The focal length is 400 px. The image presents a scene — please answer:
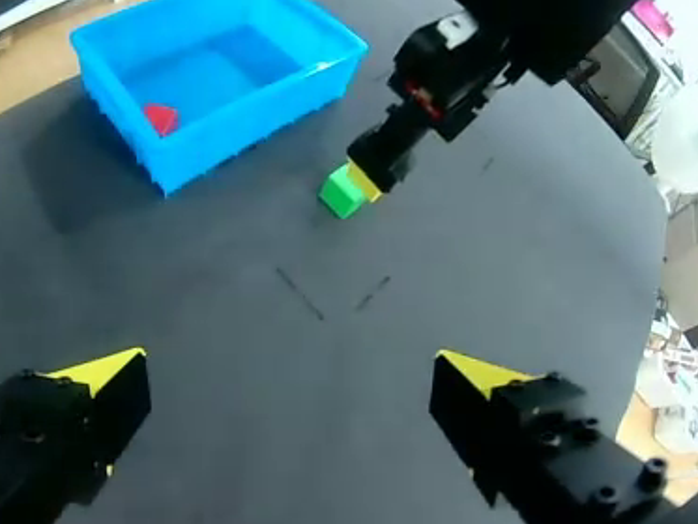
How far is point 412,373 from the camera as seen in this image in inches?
11.63

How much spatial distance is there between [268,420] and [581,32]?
0.875 feet

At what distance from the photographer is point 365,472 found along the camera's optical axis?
0.834 feet

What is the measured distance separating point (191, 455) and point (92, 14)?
1.82 metres

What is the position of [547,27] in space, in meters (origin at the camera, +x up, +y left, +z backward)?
(0.078, -0.073, -0.107)

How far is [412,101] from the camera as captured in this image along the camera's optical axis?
135mm

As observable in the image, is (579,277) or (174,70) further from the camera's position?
(579,277)

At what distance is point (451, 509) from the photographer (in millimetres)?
260

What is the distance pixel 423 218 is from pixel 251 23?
0.973 feet

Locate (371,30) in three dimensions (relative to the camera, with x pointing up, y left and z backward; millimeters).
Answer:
(307, -39, -465)

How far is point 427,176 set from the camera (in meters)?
0.38

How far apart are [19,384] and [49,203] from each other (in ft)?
0.84

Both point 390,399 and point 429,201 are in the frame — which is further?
point 429,201

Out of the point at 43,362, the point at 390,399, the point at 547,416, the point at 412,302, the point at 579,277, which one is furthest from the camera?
the point at 579,277

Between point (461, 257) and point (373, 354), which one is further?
point (461, 257)

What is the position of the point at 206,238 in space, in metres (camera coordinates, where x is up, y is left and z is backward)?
(0.016, 0.106, -0.281)

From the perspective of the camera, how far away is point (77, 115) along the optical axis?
0.28m

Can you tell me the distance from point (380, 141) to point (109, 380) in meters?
0.14

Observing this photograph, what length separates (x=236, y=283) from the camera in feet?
0.91

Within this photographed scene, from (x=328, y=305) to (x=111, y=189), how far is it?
0.639 ft

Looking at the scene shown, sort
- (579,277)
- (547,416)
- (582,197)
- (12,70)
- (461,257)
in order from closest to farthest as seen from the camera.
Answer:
(547,416), (461,257), (579,277), (582,197), (12,70)

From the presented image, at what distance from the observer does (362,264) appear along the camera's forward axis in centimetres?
31.7

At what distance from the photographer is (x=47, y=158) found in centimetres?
25.5
